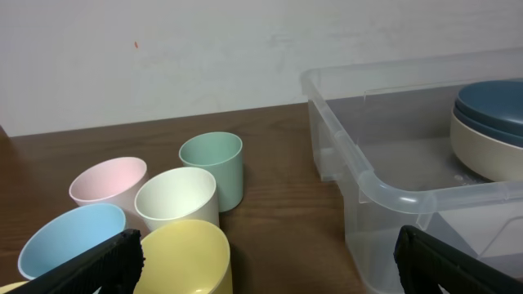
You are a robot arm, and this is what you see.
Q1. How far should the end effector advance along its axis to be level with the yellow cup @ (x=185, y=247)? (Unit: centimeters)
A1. 9.5

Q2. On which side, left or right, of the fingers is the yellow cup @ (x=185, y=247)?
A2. left

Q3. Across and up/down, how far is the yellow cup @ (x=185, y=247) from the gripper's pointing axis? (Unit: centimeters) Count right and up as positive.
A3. [-6.6, -10.4]

